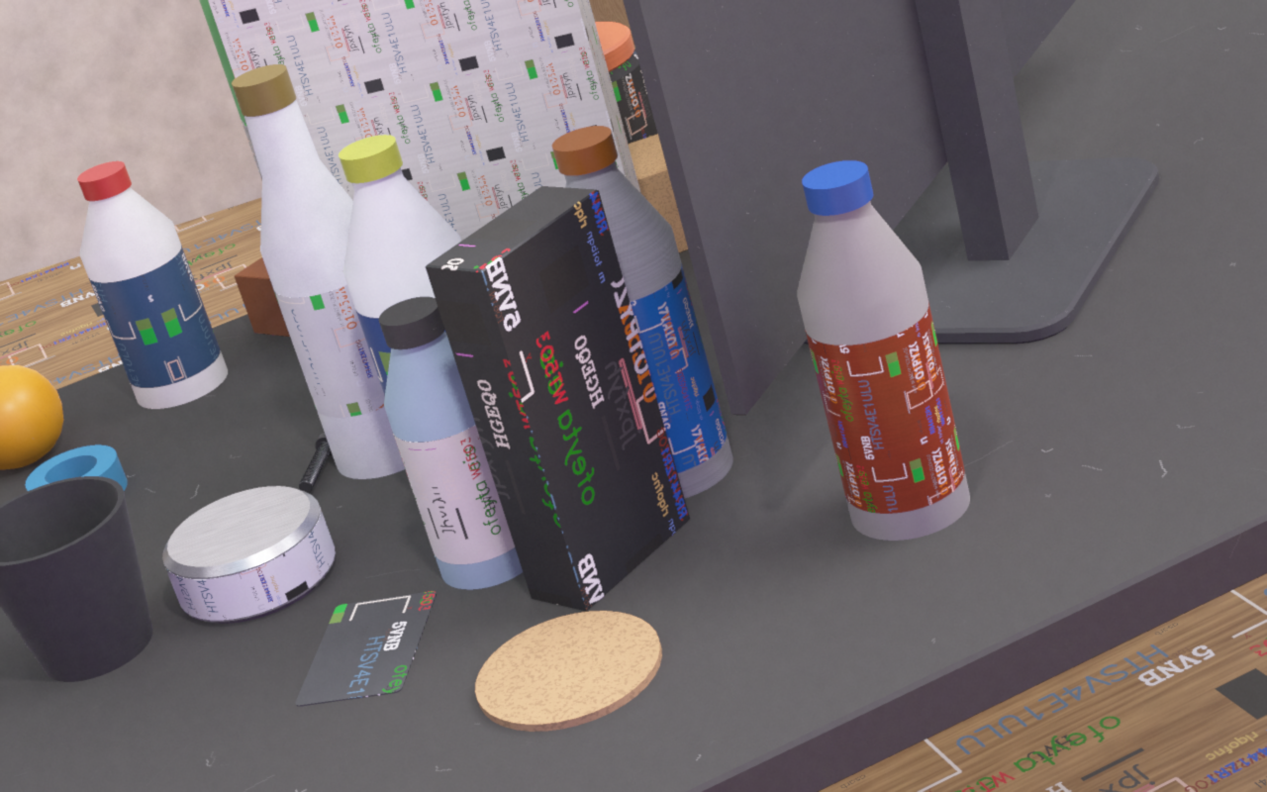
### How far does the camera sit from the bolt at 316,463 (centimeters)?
about 128.1 cm

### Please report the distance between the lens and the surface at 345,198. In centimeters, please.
about 122.1 cm

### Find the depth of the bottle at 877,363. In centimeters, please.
about 102.8 cm

